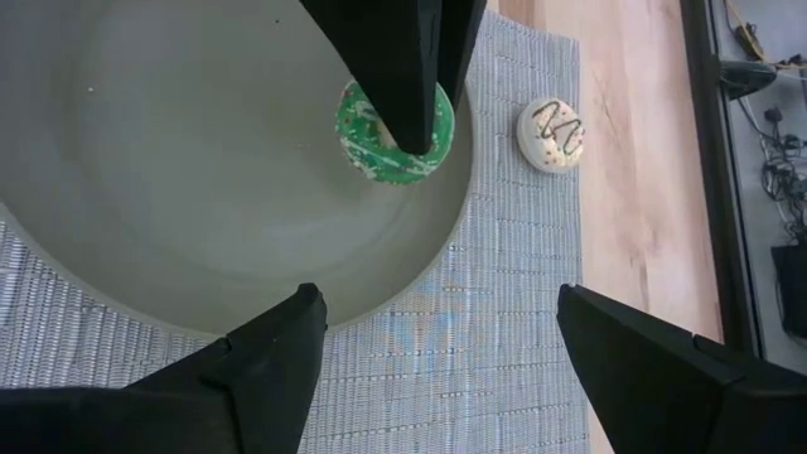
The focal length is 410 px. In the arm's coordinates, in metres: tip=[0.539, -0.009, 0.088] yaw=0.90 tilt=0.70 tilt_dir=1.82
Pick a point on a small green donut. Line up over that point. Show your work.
Small green donut: at (391, 165)
Spot straight below the gripper: (349, 299)
Gap right in the image ≈ 0.008 m
Gap up in the image ≈ 0.053 m
Image right, in the arm's axes = (cos(yaw), sin(yaw)) = (cos(0.90), sin(0.90)) = (0.622, 0.783)
Image up, in the arm's axes = (-sin(yaw), cos(yaw)) = (-0.783, 0.622)
Move = gap right × image right + gap up × image up = 0.008 × (0.622, 0.783) + 0.053 × (-0.783, 0.622) = (-0.037, 0.039) m
Target = tip + move = (0.539, -0.009) + (-0.037, 0.039) = (0.502, 0.030) m
Length of the move = √((-0.037)² + 0.039²) = 0.054 m
Lined up already (within 0.02 m)? 0.054 ≥ 0.02, so no
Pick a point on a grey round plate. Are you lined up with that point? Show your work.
Grey round plate: at (185, 196)
Spot straight below the gripper: (349, 299)
Gap right in the image ≈ -0.066 m
Gap up in the image ≈ 0.042 m
Image right, in the arm's axes = (cos(yaw), sin(yaw)) = (cos(0.90), sin(0.90)) = (0.622, 0.783)
Image up, in the arm's axes = (-sin(yaw), cos(yaw)) = (-0.783, 0.622)
Move = gap right × image right + gap up × image up = -0.066 × (0.622, 0.783) + 0.042 × (-0.783, 0.622) = (-0.074, -0.026) m
Target = tip + move = (0.539, -0.009) + (-0.074, -0.026) = (0.465, -0.035) m
Length of the move = √((-0.074)² + (-0.026)²) = 0.078 m
Lined up (within 0.02 m)? 0.078 ≥ 0.02, so no
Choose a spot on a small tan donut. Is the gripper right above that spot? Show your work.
Small tan donut: at (550, 133)
Spot straight below the gripper: (349, 299)
Gap right in the image ≈ 0.125 m
Gap up in the image ≈ 0.101 m
Image right, in the arm's axes = (cos(yaw), sin(yaw)) = (cos(0.90), sin(0.90)) = (0.622, 0.783)
Image up, in the arm's axes = (-sin(yaw), cos(yaw)) = (-0.783, 0.622)
Move = gap right × image right + gap up × image up = 0.125 × (0.622, 0.783) + 0.101 × (-0.783, 0.622) = (-0.001, 0.161) m
Target = tip + move = (0.539, -0.009) + (-0.001, 0.161) = (0.538, 0.152) m
Length of the move = √((-0.001)² + 0.161²) = 0.161 m
Lined up (within 0.02 m)? 0.161 ≥ 0.02, so no
